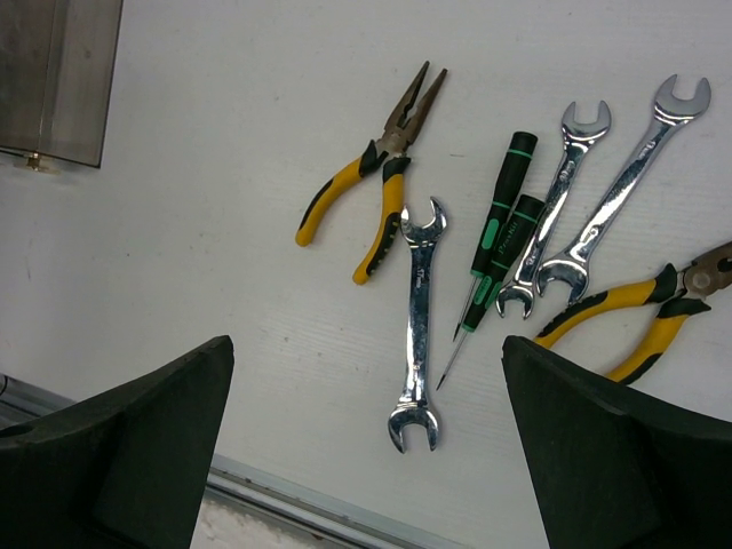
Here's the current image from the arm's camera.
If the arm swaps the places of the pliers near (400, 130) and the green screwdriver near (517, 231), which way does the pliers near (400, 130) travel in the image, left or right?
right
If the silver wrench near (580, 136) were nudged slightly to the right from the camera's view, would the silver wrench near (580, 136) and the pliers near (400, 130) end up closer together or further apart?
further apart
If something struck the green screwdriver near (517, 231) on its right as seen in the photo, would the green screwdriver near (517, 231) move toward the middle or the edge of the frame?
the middle
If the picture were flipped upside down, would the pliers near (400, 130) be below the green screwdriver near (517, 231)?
yes
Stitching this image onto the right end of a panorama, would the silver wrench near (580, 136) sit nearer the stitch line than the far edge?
no
